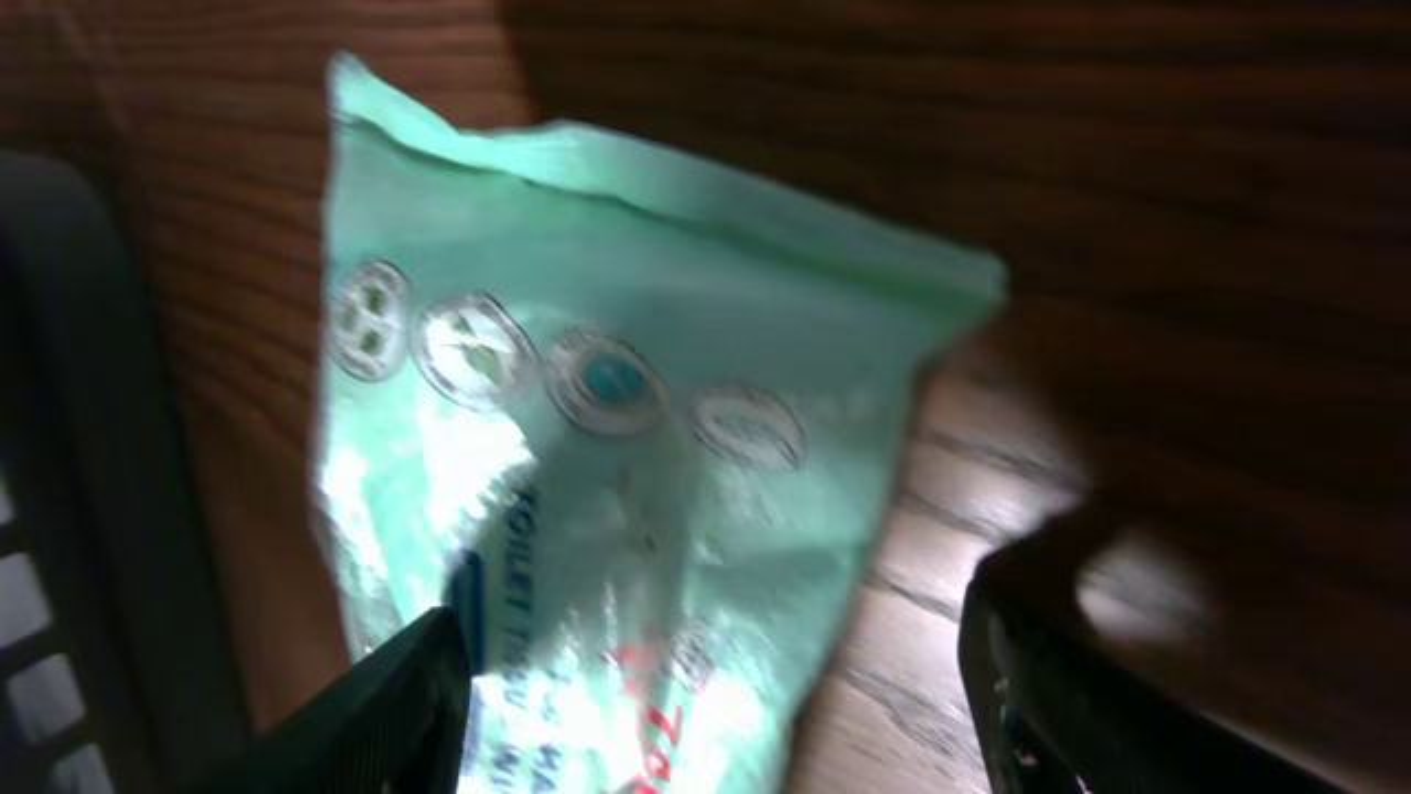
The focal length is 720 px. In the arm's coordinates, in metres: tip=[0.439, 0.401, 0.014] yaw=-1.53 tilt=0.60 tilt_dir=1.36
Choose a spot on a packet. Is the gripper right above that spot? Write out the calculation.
Packet: at (633, 331)
Going straight down, the gripper lands at: (697, 656)
Error right in the picture: about -0.005 m
Error up in the picture: about 0.044 m
Picture right, in the arm's axes = (cos(yaw), sin(yaw)) = (cos(-1.53), sin(-1.53)) = (0.041, -0.999)
Picture up, in the arm's axes = (-sin(yaw), cos(yaw)) = (0.999, 0.041)
Move = error right * picture right + error up * picture up = -0.005 * (0.041, -0.999) + 0.044 * (0.999, 0.041) = (0.044, 0.007) m
Target = tip + move = (0.439, 0.401) + (0.044, 0.007) = (0.483, 0.408) m
Distance to move = sqrt(0.044^2 + 0.007^2) = 0.045 m
Lined up (within 0.02 m)? 0.045 >= 0.02, so no
